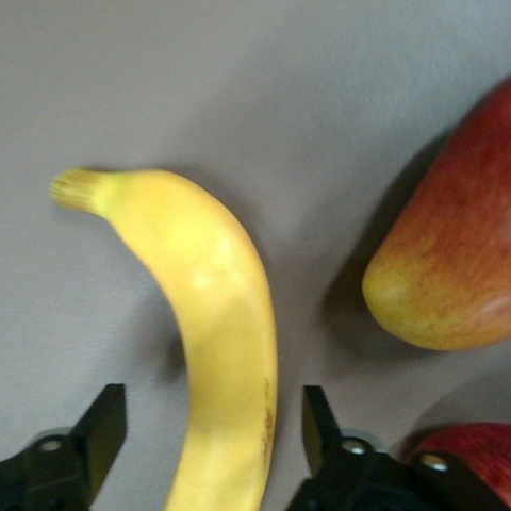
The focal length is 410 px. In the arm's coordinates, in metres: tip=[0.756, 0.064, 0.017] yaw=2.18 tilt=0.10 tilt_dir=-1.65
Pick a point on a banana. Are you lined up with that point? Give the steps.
Banana: pixel (213, 340)
Going straight down, the gripper lands at: (212, 416)
Offset right in the image ≈ 0.003 m
Offset up in the image ≈ 0.034 m
Image right, in the arm's axes = (cos(yaw), sin(yaw)) = (cos(2.18), sin(2.18)) = (-0.572, 0.820)
Image up, in the arm's axes = (-sin(yaw), cos(yaw)) = (-0.820, -0.572)
Move = offset right * image right + offset up * image up = 0.003 * (-0.572, 0.820) + 0.034 * (-0.820, -0.572) = (-0.030, -0.017) m
Goal = tip + move = (0.756, 0.064) + (-0.030, -0.017) = (0.726, 0.047) m
Length of the move = sqrt((-0.030)^2 + (-0.017)^2) = 0.034 m
Lined up (within 0.02 m)? 0.034 >= 0.02, so no
